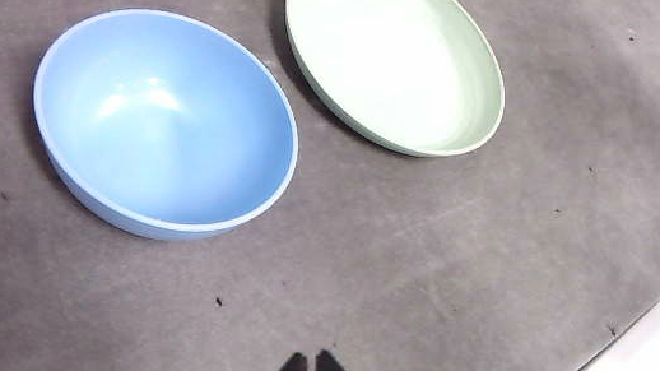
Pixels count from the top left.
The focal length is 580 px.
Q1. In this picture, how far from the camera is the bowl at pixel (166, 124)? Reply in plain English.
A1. Looks like 35.8 centimeters.

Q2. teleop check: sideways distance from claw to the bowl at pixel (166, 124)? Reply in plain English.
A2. 9.1 centimeters left or so.

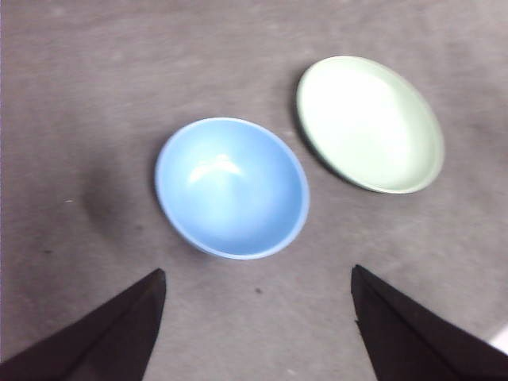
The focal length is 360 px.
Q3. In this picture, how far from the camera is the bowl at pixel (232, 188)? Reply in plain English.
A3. Looks like 37.1 centimeters.

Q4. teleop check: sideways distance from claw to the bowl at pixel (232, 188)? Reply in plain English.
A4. 3.0 centimeters left or so.

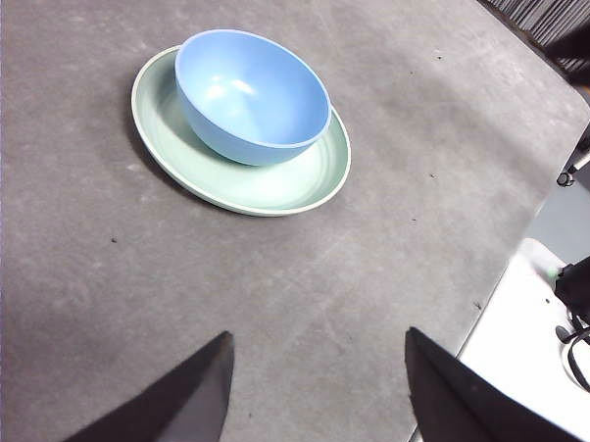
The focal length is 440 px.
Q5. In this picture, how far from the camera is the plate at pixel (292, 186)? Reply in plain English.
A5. Looks like 41.7 centimeters.

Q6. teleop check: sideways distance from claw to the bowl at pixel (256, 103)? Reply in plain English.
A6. 6.5 centimeters left or so.

